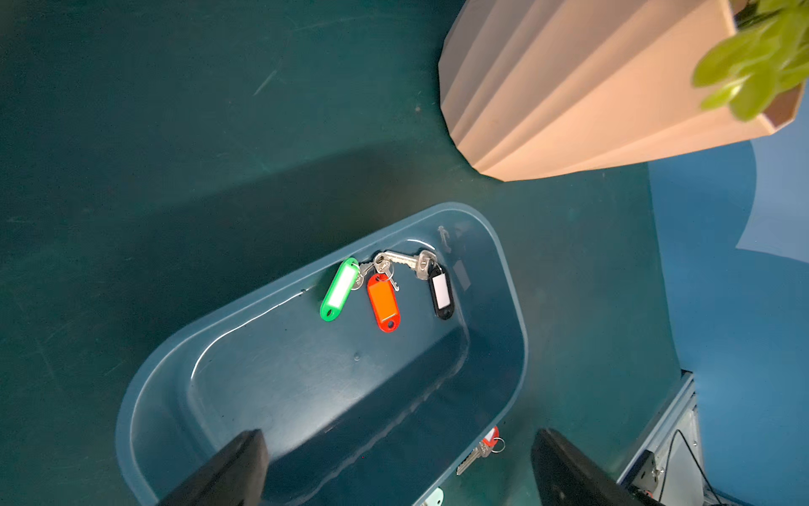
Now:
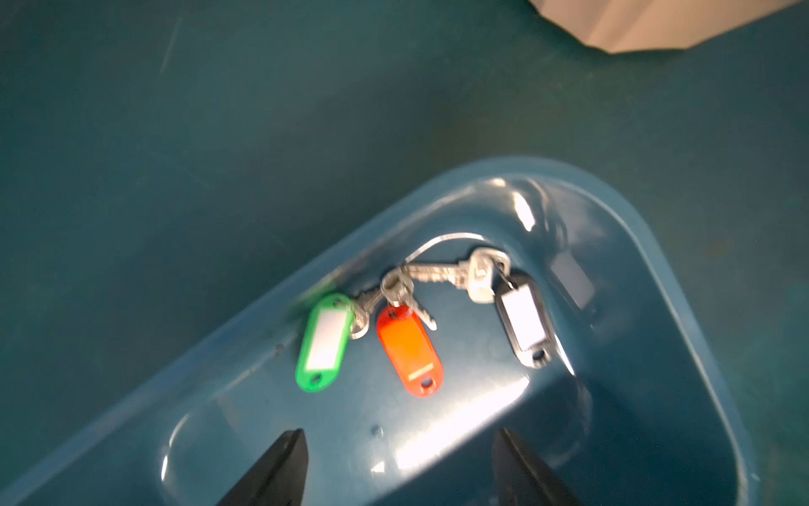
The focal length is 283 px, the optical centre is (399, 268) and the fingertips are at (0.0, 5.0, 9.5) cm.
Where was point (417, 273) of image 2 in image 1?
[392, 257]
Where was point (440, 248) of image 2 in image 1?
[404, 246]
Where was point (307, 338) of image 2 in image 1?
[333, 284]
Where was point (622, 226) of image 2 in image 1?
[489, 242]
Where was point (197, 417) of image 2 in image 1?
[230, 336]
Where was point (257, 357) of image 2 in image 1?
[288, 296]
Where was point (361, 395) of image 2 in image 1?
[351, 328]
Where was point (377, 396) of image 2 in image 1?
[361, 329]
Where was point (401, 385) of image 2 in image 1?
[376, 324]
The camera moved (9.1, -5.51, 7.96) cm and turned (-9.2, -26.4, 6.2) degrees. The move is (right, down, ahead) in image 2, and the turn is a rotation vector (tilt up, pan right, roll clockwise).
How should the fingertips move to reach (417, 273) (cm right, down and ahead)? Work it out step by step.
Match in image 1: (392, 257)
Lens distortion: small
With the camera's turn undone = (392, 257) rotated by (9.2, 26.4, -6.2) degrees = (528, 200)
Parallax in x = 528 − 417 = 111 px
Pixels from centre = 528 − 399 = 129 px
Depth = (focal length × move right − pixels from centre × move ahead) ÷ parallax = (283 × 9.1 − 129 × 7.96) ÷ 111 = (2575.3 − 1026.84) ÷ 111 = 1548.46 ÷ 111 = 14.0 cm
Right of the camera = (x − centre x) × depth ÷ focal length = (417 − 399) × 14.0 ÷ 283 = 0.9 cm
Down from the camera = (y − centre y) × depth ÷ focal length = (273 − 268) × 14.0 ÷ 283 = 0.2 cm
Offset = (right, down, depth) − fingertips = (0.9, 0.2, 14.0) − (0.0, 5.0, 9.5) = (0.9, -4.8, 4.5) cm
Would the fingertips close on that exact spot? no
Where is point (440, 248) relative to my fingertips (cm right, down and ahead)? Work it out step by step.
Match in image 1: (404, 246)
Lens distortion: small
With the camera's turn undone = (404, 246) rotated by (9.2, 26.4, -6.2) degrees = (542, 184)
Parallax in x = 542 − 440 = 102 px
Pixels from centre = 542 − 399 = 143 px
Depth = (focal length × move right − pixels from centre × move ahead) ÷ parallax = (283 × 9.1 − 143 × 7.96) ÷ 102 = (2575.3 − 1138.28) ÷ 102 = 1437.02 ÷ 102 = 14.1 cm
Right of the camera = (x − centre x) × depth ÷ focal length = (440 − 399) × 14.1 ÷ 283 = 2.0 cm
Down from the camera = (y − centre y) × depth ÷ focal length = (248 − 268) × 14.1 ÷ 283 = -1.0 cm
Offset = (right, down, depth) − fingertips = (2.0, -1.0, 14.1) − (0.0, 5.0, 9.5) = (2.0, -6.0, 4.6) cm
Would the fingertips close on that exact spot? no
